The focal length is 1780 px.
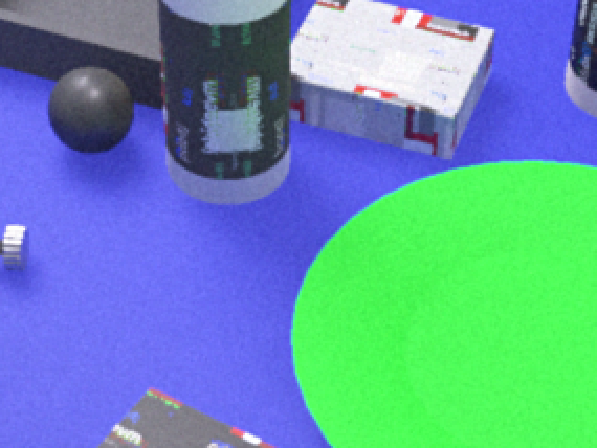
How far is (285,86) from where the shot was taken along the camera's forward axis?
0.788 meters

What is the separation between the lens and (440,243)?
0.783 m

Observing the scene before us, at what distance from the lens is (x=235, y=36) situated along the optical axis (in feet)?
2.449

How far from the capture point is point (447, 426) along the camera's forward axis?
0.714 metres
